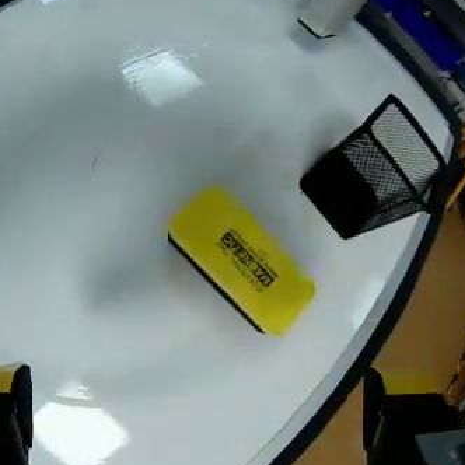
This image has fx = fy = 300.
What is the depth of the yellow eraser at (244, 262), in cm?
20.6
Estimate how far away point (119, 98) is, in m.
0.23
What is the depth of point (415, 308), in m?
0.30
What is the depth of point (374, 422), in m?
0.06
